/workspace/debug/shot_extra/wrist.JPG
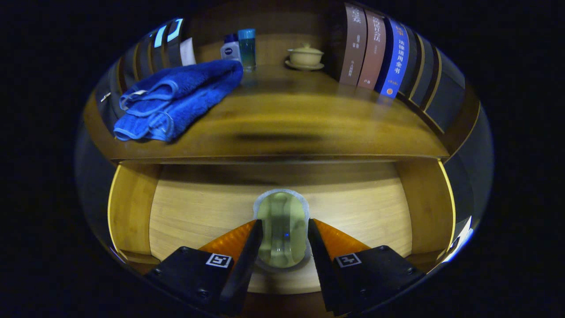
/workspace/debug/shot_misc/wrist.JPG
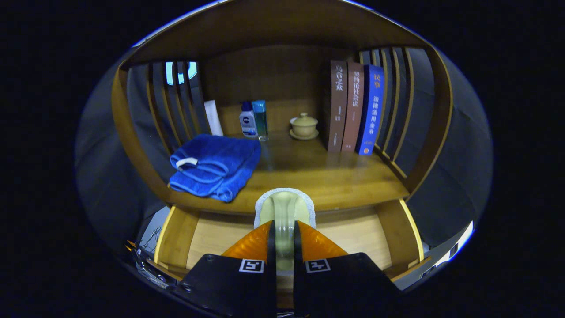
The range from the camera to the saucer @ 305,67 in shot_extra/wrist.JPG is 230 mm.
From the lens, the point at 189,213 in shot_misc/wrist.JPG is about 288 mm away.
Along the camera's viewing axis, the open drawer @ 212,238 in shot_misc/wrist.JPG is 281 mm out.
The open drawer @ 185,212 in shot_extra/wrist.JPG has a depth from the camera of 182 mm.
